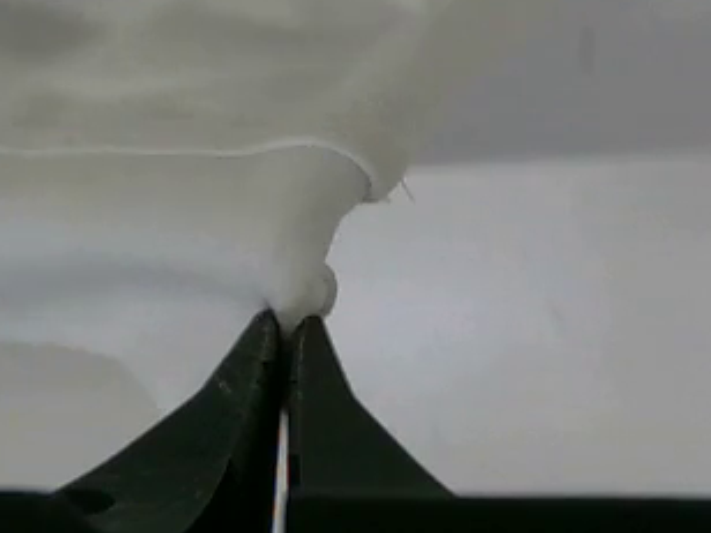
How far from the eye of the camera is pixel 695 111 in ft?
0.925

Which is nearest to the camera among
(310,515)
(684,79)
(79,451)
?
(310,515)

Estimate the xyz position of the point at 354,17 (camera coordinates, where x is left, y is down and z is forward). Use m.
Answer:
(0.000, -0.080, 0.287)

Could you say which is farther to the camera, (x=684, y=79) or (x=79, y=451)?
(x=79, y=451)

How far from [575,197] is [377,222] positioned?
0.070 meters

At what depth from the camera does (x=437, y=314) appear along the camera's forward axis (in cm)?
33.7

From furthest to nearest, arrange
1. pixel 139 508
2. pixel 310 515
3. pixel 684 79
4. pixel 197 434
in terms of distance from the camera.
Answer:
1. pixel 684 79
2. pixel 197 434
3. pixel 139 508
4. pixel 310 515

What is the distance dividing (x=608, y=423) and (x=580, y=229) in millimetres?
76

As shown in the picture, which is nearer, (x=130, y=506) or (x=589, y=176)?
(x=130, y=506)

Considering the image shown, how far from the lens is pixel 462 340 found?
338 mm

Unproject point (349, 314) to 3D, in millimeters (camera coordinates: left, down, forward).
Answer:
(2, 18, 347)

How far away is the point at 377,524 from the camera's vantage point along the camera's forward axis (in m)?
0.034

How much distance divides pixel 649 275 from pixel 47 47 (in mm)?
226

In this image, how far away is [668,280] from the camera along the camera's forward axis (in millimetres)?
307

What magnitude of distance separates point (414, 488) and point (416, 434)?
0.283m

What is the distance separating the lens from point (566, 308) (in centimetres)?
32.1

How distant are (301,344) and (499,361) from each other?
0.218m

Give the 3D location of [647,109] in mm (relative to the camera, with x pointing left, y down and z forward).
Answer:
(-92, -50, 286)

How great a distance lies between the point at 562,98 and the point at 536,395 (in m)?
0.112

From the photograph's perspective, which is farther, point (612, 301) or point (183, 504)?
point (612, 301)

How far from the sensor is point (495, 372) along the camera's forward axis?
34.0 centimetres

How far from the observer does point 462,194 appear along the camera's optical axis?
315 mm

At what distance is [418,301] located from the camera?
0.336 meters
